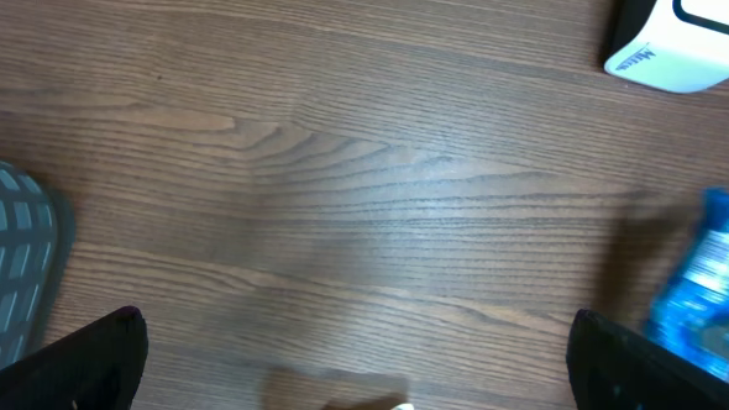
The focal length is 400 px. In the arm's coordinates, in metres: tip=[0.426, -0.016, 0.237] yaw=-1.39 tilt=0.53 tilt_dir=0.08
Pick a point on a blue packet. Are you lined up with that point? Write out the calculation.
Blue packet: pixel (701, 300)
Going straight down, the gripper lands at: (335, 250)
Offset right in the image ≈ 0.251 m
Offset up in the image ≈ -0.029 m
Image right, in the arm's axes = (cos(yaw), sin(yaw)) = (cos(-1.39), sin(-1.39)) = (0.180, -0.984)
Image up, in the arm's axes = (-sin(yaw), cos(yaw)) = (0.984, 0.180)
Move = offset right × image right + offset up × image up = 0.251 × (0.180, -0.984) + (-0.029) × (0.984, 0.180) = (0.017, -0.252) m
Target = tip + move = (0.426, -0.016) + (0.017, -0.252) = (0.443, -0.268) m
Length of the move = √(0.017² + (-0.252)²) = 0.253 m
Lined up (within 0.02 m)? 0.253 ≥ 0.02, so no
